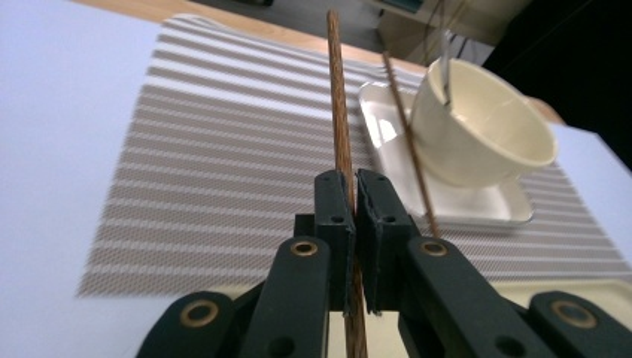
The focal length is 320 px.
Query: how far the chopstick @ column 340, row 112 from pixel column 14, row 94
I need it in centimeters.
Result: roughly 19.7 cm
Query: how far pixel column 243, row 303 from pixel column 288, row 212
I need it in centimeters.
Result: roughly 14.7 cm
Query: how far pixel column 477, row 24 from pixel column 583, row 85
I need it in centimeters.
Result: roughly 53.7 cm
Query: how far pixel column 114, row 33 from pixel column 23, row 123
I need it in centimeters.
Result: roughly 11.1 cm
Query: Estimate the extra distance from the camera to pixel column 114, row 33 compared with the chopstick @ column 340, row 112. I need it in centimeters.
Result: By about 9.6 cm.
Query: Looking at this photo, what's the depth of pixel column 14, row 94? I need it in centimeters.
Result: I'd estimate 19.3 cm.
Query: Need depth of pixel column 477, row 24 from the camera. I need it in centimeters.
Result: Depth: 144.4 cm.
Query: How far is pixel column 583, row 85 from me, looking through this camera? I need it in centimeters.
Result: I'd estimate 111.2 cm.
